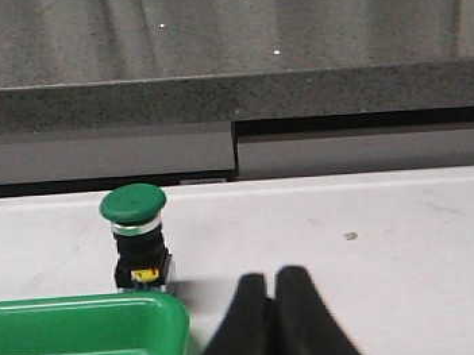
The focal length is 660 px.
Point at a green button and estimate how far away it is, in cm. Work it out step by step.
Position in the image: (131, 204)
Endpoints: (100, 204), (164, 204)
Size in the image = 164 − 100 = 64 px
Physical size ≈ 3.7 cm
Distance = focal length × physical size / size in the image = 660 × 3.7 / 64 = 38.2 cm
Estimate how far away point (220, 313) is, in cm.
41.2
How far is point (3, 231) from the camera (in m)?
0.518
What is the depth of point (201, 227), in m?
0.506
